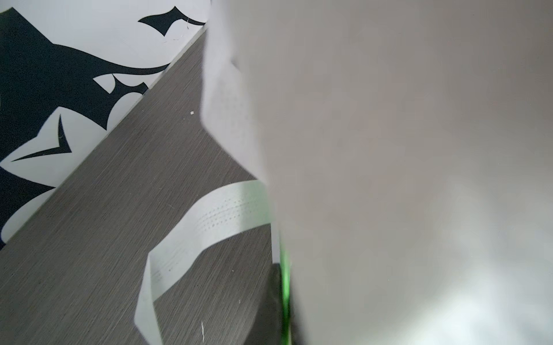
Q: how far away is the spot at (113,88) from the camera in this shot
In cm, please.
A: The depth is 36.7 cm.
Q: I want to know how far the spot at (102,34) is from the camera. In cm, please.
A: Somewhere near 32.1 cm.
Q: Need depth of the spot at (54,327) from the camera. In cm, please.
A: Somewhere near 27.0 cm.
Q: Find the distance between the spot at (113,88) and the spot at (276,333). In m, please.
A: It's about 0.481 m.
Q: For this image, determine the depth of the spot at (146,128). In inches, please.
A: 15.0 in or so.
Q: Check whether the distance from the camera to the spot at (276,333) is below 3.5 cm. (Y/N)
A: N.
